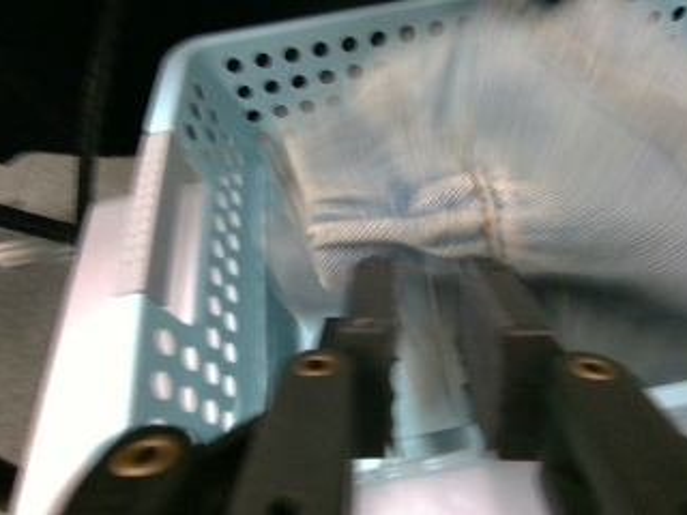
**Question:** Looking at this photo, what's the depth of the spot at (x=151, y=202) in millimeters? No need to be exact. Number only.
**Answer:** 178

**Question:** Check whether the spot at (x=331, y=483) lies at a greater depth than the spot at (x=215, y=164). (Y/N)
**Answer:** N

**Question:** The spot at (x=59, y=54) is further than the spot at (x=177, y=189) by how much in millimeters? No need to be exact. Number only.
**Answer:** 665

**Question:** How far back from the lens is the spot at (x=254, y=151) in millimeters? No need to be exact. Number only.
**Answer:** 270

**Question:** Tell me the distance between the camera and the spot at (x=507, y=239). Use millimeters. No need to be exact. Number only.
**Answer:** 129

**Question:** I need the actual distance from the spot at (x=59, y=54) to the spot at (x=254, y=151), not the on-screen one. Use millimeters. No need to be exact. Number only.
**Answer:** 799

